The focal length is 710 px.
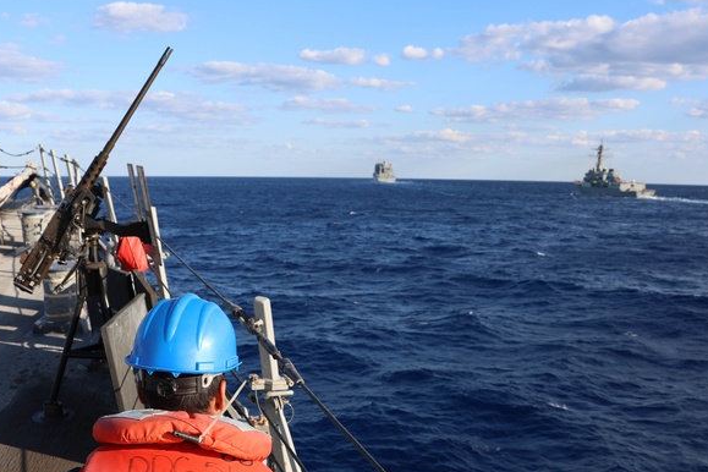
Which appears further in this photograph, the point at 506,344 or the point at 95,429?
the point at 506,344

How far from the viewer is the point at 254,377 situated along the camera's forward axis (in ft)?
13.6

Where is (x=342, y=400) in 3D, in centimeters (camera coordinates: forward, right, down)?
(1776, -28, 421)

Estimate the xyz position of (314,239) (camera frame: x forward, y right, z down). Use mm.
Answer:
(58426, -3240, 346)

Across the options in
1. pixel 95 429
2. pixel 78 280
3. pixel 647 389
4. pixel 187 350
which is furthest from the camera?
pixel 647 389

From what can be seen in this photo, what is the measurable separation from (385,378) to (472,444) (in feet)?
16.0

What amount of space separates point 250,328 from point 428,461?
1098cm

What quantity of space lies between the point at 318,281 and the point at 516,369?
1656 cm

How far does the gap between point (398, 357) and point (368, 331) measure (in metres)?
3.50

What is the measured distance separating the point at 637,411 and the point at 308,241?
1597 inches

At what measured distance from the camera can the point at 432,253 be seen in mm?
50234

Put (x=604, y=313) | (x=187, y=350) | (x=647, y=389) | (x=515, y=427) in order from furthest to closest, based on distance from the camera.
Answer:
1. (x=604, y=313)
2. (x=647, y=389)
3. (x=515, y=427)
4. (x=187, y=350)

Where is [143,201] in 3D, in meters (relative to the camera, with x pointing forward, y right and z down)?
(8.45, -2.50, -0.40)

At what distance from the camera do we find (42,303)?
1085 cm

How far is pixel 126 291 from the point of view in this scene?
804 cm

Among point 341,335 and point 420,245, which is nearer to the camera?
point 341,335

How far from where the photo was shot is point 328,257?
46.6m

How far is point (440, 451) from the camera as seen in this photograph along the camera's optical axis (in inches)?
584

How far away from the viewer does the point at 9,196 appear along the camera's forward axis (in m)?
19.9

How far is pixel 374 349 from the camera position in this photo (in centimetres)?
2322

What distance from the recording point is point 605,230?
2780 inches

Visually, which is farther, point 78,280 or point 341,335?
point 341,335

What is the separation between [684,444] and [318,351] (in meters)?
11.0
